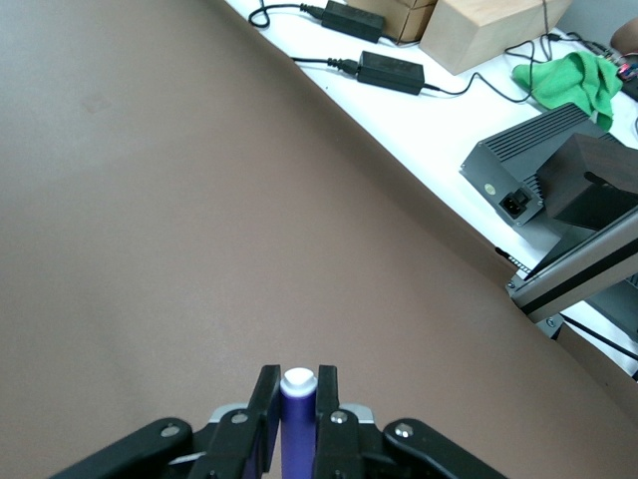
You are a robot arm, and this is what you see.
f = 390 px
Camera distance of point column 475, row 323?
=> Approximately 41.4 cm.
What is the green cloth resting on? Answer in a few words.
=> The white tabletop
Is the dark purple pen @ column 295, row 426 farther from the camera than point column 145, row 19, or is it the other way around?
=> Point column 145, row 19.
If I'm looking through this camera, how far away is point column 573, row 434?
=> Approximately 37.1 cm.
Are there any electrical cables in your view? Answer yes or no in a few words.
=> Yes, several black cables.
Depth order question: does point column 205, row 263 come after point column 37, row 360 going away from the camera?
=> Yes.
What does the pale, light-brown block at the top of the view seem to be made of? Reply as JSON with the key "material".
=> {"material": "wood"}
